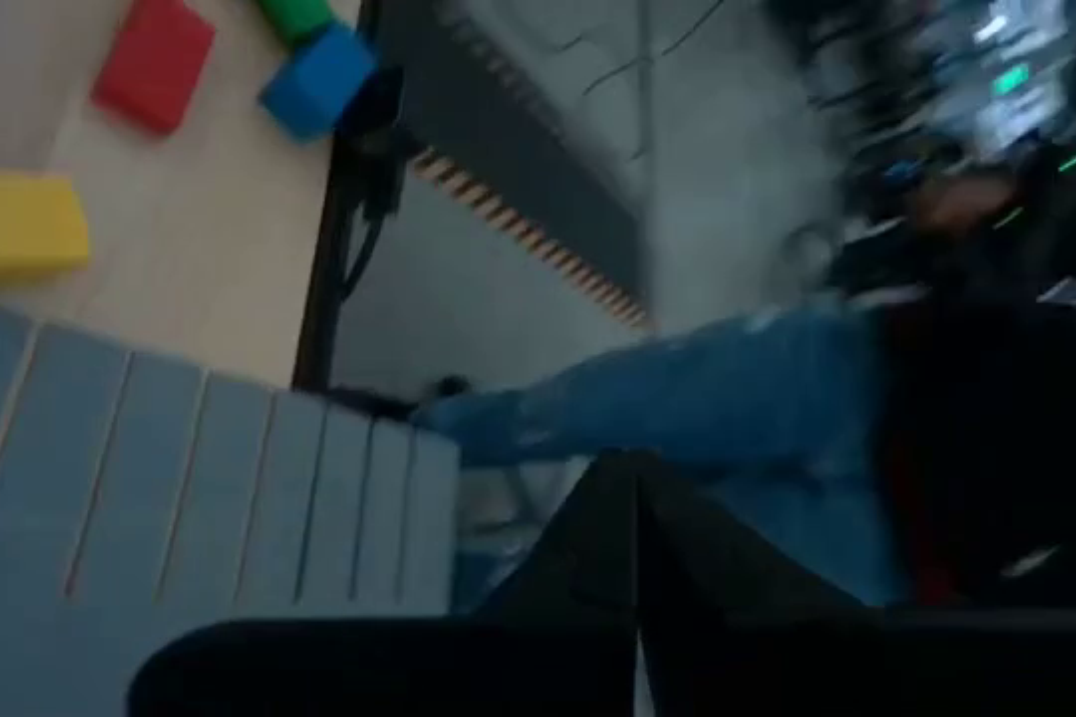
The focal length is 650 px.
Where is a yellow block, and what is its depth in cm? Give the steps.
Position in the image: (10, 218)
Endpoints: (4, 172), (22, 280)
Size in the image = √((22 - 4)² + (280 - 172)²) = 109 px
Physical size ≈ 3.6 cm
Depth = focal length · physical size / size in the image = 650 · 3.6 / 109 = 21.5 cm
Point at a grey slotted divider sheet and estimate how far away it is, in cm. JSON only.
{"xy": [164, 498], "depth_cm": 26.6}
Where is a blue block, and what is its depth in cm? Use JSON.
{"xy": [311, 90], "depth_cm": 33.0}
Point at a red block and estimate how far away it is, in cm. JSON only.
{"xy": [148, 78], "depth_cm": 27.4}
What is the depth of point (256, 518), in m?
0.300
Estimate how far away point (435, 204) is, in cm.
141.8
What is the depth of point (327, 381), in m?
0.347
